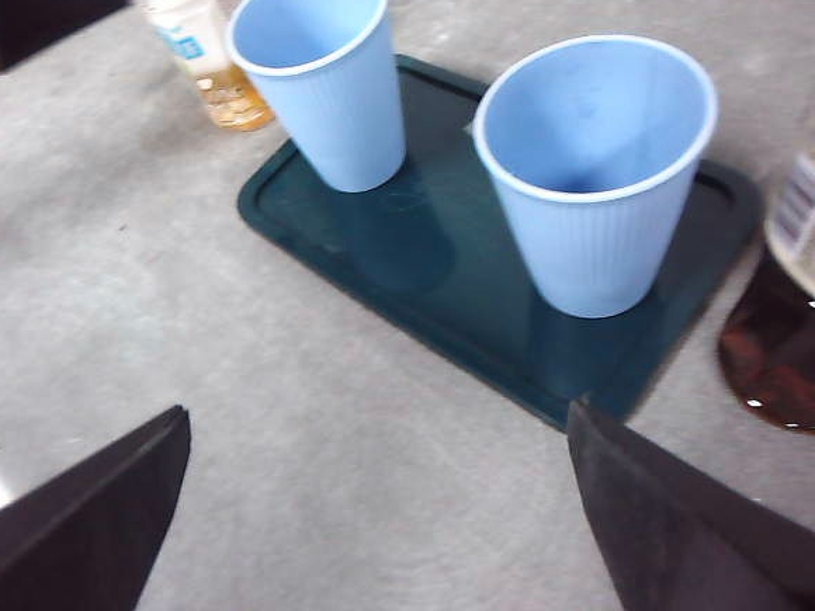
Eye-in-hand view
To bring the cup near <595, 129> over to the tray near <419, 246>, does the robot need to move it down or up in the image? down
For a robot that picked up the cup near <595, 129>, which way would it carry it to reach the tray near <419, 246>, left or right in the frame? left
